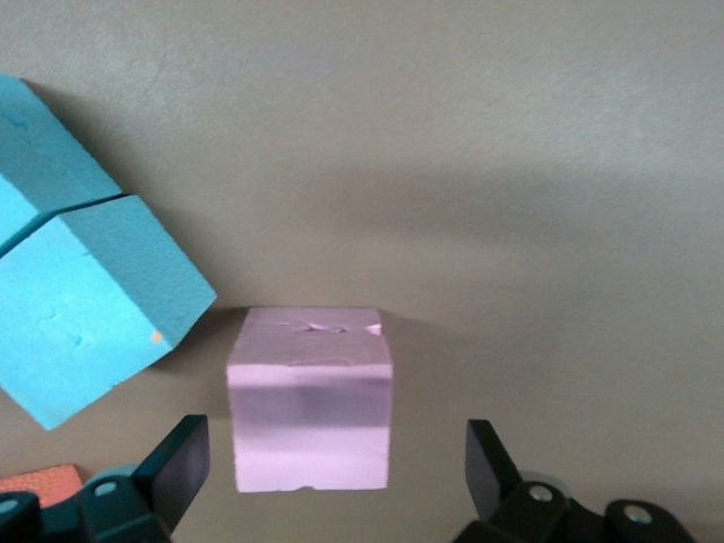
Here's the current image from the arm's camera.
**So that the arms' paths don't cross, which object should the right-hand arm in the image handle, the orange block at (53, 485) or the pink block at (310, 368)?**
the pink block

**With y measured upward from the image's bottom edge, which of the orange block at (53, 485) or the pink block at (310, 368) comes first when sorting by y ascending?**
the orange block

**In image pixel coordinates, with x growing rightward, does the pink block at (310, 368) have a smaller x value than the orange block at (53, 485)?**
no

